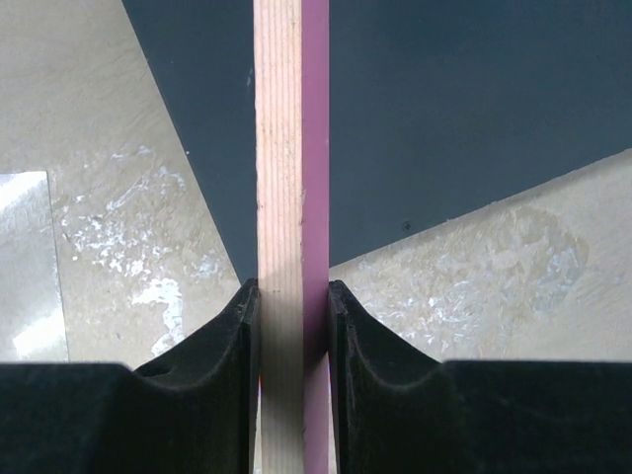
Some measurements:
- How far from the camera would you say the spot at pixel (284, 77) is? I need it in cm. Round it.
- 12 cm from the camera.
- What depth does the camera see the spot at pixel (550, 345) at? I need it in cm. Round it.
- Looks like 30 cm.
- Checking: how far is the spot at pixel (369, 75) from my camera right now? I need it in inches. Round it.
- Around 9 in.
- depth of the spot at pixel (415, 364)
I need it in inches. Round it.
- Maybe 3 in.
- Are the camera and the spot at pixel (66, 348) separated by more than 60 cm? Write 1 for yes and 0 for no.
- 0
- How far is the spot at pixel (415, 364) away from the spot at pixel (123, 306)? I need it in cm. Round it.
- It comes to 26 cm.
